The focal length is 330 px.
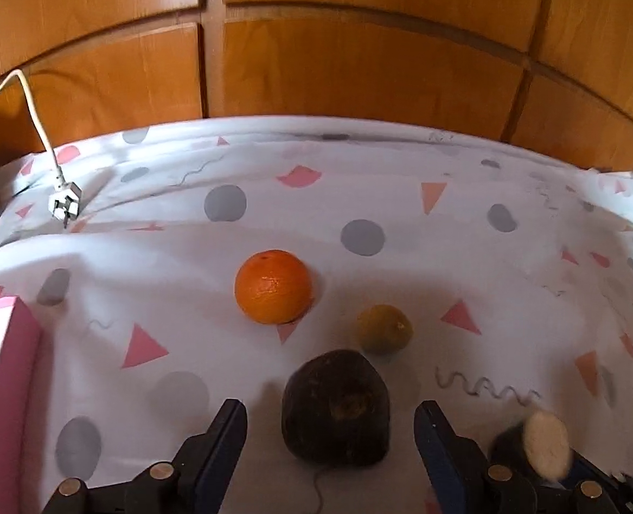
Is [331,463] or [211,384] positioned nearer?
[331,463]

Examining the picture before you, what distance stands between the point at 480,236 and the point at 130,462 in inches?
11.04

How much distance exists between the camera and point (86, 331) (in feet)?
0.506

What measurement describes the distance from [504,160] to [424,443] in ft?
1.334

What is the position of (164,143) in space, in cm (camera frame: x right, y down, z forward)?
(-16.1, -12.7, 31.7)

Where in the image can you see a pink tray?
[15, 373]

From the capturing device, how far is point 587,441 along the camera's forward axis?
12.2 cm

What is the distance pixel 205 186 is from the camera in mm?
242

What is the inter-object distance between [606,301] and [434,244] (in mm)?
182

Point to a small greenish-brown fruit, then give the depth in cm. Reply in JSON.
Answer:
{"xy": [385, 329], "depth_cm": 15.7}

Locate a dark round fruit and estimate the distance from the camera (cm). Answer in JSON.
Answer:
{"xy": [336, 408], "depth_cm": 11.6}

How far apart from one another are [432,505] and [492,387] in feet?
0.246

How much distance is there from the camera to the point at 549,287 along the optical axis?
0.220 metres

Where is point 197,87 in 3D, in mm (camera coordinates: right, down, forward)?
(-132, -195, 323)

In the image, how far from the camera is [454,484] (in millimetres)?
64

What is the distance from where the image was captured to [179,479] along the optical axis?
66mm

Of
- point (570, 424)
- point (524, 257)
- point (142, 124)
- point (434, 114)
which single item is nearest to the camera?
point (570, 424)

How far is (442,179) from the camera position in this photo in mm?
271

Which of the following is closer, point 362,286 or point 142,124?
point 362,286

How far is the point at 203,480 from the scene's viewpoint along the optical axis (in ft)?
0.222
